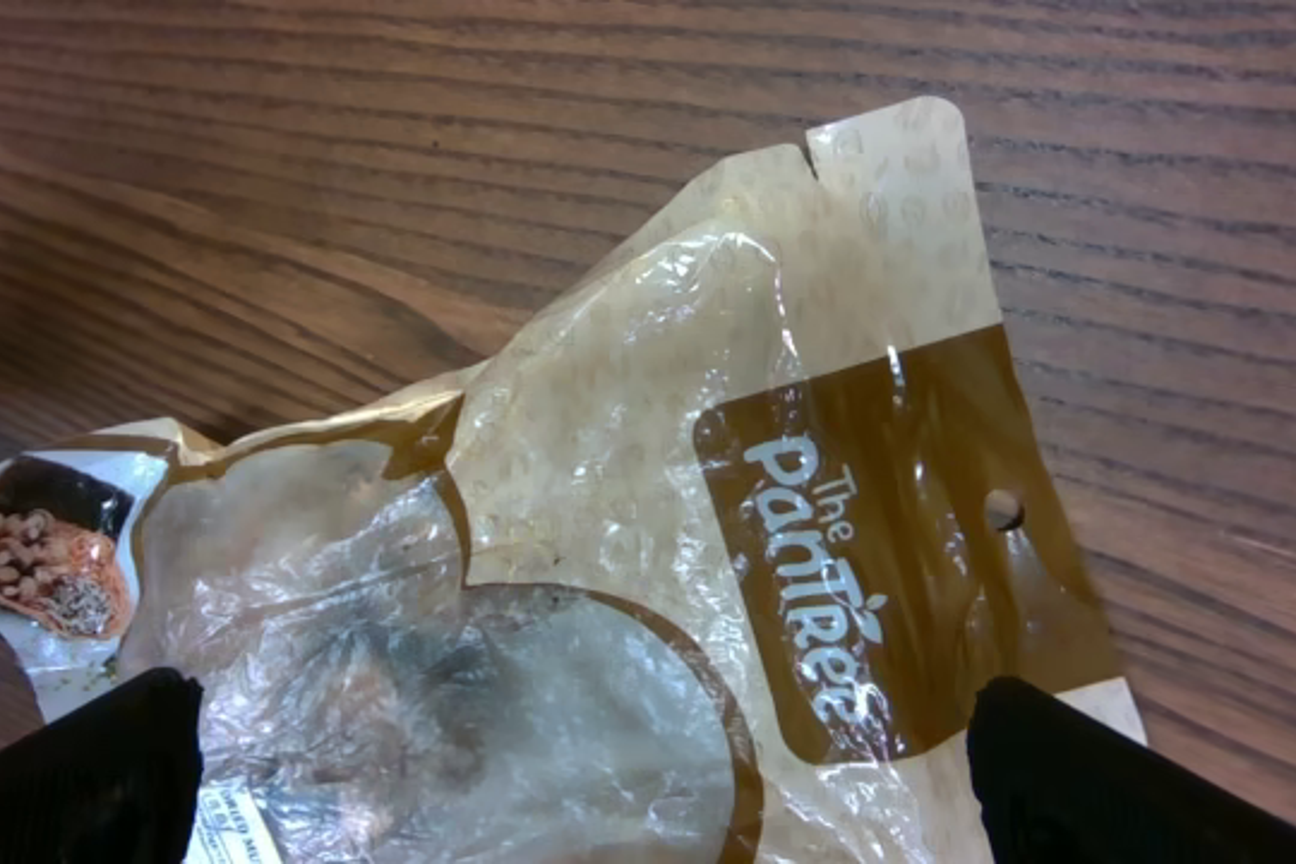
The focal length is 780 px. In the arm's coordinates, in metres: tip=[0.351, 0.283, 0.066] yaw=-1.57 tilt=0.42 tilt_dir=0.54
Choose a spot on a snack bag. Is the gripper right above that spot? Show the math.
Snack bag: at (591, 608)
Spot straight below the gripper: (661, 603)
Offset right in the picture ≈ -0.013 m
Offset up in the picture ≈ -0.002 m
Picture right, in the arm's axes = (cos(yaw), sin(yaw)) = (cos(-1.57), sin(-1.57)) = (0.001, -1.000)
Picture up, in the arm's axes = (-sin(yaw), cos(yaw)) = (1.000, 0.001)
Move = offset right * picture right + offset up * picture up = -0.013 * (0.001, -1.000) + (-0.002) * (1.000, 0.001) = (-0.002, 0.013) m
New position = tip + move = (0.351, 0.283) + (-0.002, 0.013) = (0.349, 0.296) m
Length of the move = sqrt((-0.002)^2 + 0.013^2) = 0.013 m
Lined up (within 0.02 m)? 0.013 < 0.02, so yes
